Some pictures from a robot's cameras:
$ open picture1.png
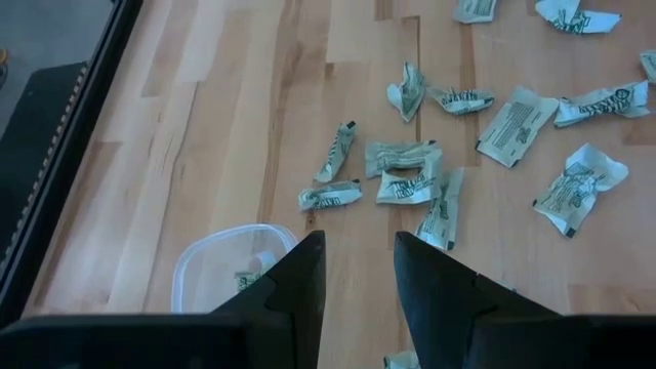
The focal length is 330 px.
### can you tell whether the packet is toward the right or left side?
right

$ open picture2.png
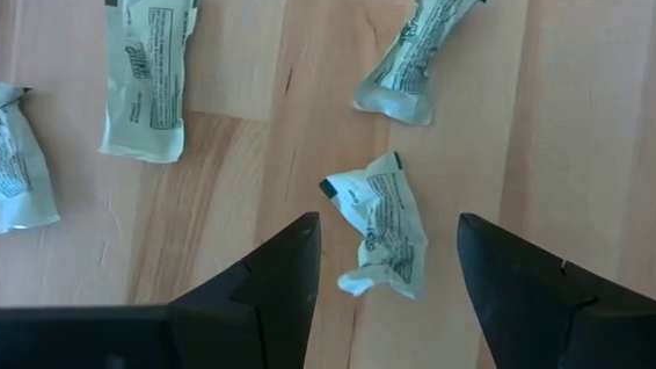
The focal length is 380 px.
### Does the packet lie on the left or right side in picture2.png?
left

